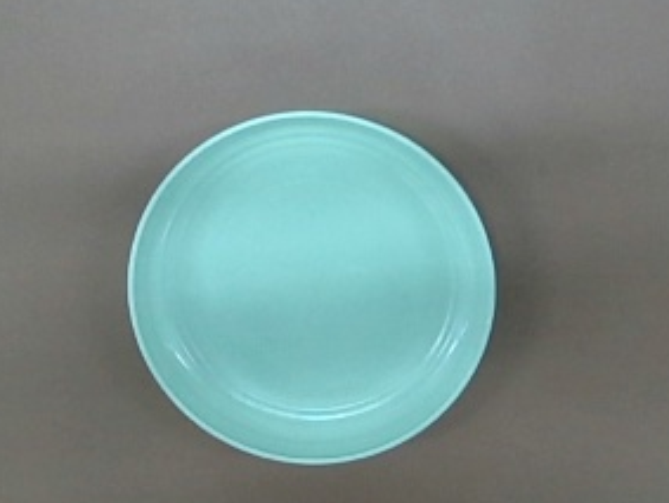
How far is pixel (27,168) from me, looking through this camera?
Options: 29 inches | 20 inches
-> 20 inches
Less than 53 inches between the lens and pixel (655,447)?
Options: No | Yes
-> Yes
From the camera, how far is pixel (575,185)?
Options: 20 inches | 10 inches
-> 20 inches
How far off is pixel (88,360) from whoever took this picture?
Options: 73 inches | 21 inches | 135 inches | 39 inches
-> 21 inches
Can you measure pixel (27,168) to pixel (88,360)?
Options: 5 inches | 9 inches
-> 5 inches
